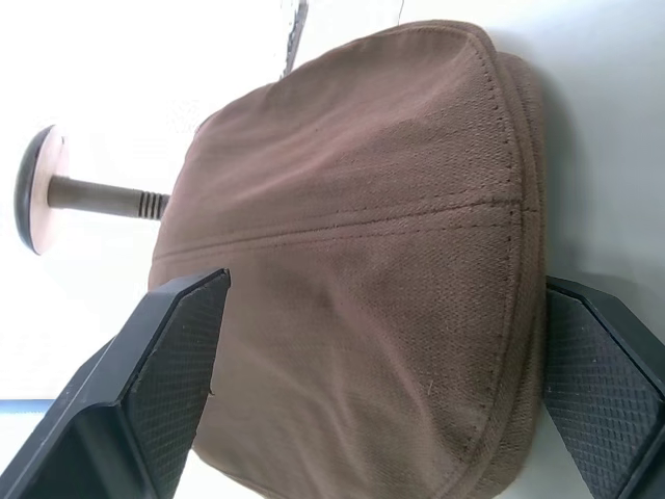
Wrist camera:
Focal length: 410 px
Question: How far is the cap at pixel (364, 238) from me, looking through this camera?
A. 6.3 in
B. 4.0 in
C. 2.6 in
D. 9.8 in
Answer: B

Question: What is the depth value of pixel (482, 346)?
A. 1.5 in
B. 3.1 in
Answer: B

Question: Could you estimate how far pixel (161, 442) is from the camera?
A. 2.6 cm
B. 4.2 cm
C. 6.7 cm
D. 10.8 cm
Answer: C

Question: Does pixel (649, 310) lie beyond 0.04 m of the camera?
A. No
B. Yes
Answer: B

